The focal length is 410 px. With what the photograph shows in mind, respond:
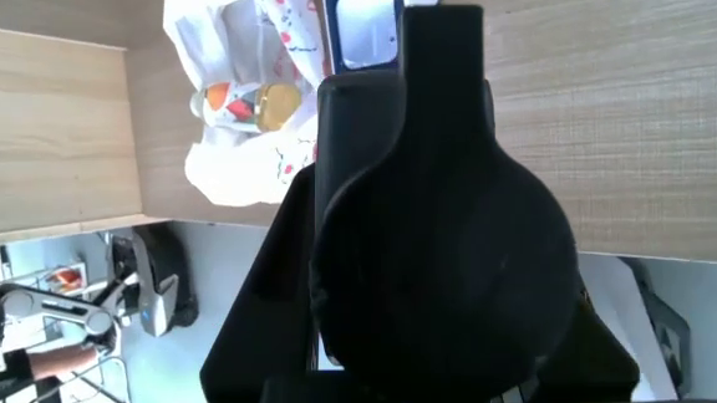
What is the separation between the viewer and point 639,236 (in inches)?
12.26

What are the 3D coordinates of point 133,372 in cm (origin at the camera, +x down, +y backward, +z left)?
(113.7, -265.9, 149.1)

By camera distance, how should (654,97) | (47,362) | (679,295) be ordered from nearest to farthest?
(654,97) < (679,295) < (47,362)

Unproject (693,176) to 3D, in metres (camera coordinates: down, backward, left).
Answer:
(-0.018, -0.288, -0.236)

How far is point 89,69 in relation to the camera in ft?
2.380

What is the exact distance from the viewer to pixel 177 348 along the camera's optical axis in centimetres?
227.9

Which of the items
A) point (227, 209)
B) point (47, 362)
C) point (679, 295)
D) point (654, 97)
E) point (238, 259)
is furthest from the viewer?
point (47, 362)

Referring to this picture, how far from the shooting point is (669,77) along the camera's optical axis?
29.0 cm

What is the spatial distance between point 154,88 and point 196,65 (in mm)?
221

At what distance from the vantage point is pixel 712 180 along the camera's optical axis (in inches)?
11.13

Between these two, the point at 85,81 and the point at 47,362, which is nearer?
the point at 85,81

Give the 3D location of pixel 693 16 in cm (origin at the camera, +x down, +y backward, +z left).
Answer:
(-12.6, -27.8, -22.9)

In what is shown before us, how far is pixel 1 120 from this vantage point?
0.632 metres

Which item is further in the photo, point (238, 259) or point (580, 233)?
point (238, 259)

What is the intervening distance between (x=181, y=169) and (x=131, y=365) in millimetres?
2588

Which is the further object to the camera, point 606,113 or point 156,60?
point 156,60

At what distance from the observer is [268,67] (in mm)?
528

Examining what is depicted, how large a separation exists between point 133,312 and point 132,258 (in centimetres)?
29.0

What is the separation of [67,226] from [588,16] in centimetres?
82.7

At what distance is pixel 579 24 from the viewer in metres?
0.319

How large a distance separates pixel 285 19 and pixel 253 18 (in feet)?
0.480

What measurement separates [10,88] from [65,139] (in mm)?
107

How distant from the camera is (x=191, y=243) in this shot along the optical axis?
6.802 feet
